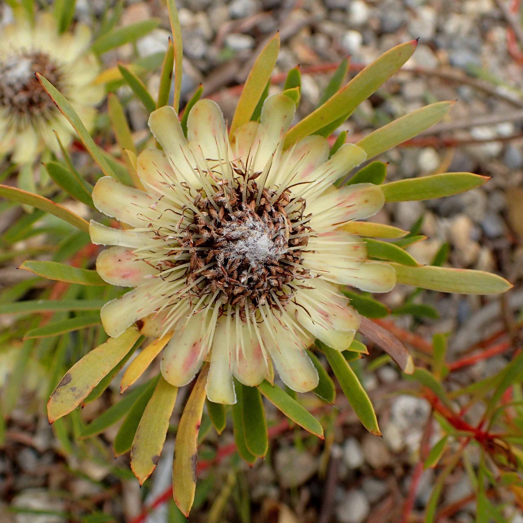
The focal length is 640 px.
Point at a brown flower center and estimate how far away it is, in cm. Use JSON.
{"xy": [245, 246], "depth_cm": 10.4}
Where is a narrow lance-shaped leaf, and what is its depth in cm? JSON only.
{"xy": [189, 446], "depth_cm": 9.5}
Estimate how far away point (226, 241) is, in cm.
10.4
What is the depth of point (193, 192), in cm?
10.8
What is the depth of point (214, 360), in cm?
10.2
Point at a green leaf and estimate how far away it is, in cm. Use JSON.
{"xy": [352, 92], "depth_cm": 9.6}
